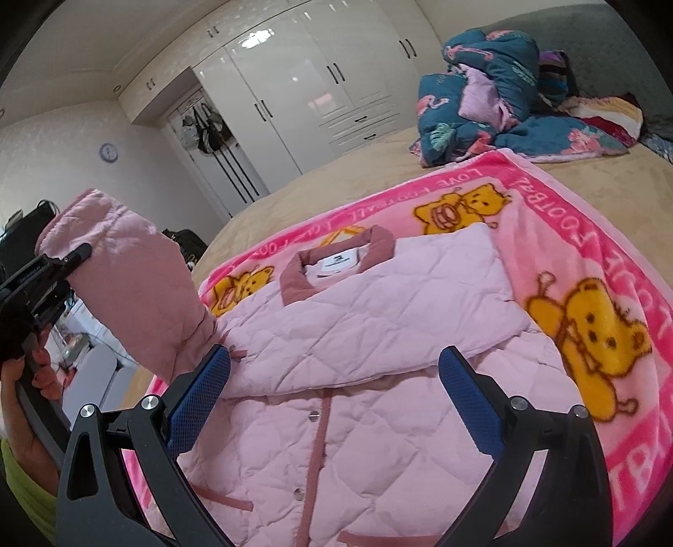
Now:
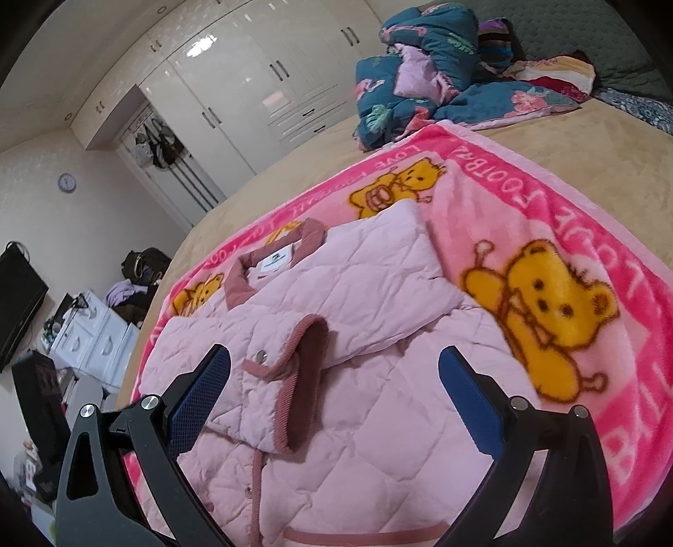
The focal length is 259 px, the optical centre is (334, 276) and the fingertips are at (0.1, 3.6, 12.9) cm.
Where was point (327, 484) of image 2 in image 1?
[394, 489]
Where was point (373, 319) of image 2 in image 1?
[455, 332]
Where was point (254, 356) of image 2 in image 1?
[330, 355]
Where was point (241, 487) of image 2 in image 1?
[291, 488]
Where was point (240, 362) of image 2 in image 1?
[306, 359]
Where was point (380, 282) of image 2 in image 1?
[462, 298]
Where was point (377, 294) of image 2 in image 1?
[460, 309]
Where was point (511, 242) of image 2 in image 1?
[569, 277]
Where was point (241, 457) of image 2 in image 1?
[296, 457]
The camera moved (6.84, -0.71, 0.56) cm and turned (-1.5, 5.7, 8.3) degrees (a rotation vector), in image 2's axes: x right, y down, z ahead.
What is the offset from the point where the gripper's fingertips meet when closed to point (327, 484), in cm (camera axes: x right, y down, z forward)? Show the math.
Match in image 1: (394, 489)
Lens distortion: too large to triangulate
Estimated depth ≈ 16.8 cm
Right of the camera ≈ -0.7 cm
Down from the camera ≈ 17.8 cm
From the fingertips = (right, down, depth) - fingertips = (-0.7, 17.8, 16.8) - (0.1, 3.6, 12.9) = (-0.8, 14.2, 3.9) cm
If I closed now, would that point be between the fingertips? no
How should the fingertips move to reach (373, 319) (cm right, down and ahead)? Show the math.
Match in image 1: (455, 332)
Lens distortion: too large to triangulate
Estimated depth ≈ 25.0 cm
Right of the camera = (x - centre x) · depth / focal length = (373 - 334) · 25.0 / 259 = 3.8 cm
Down from the camera = (y - centre y) · depth / focal length = (319 - 276) · 25.0 / 259 = 4.2 cm
From the fingertips = (right, down, depth) - fingertips = (3.8, 4.2, 25.0) - (0.1, 3.6, 12.9) = (3.7, 0.6, 12.1) cm
If I closed now, would that point be between the fingertips? no
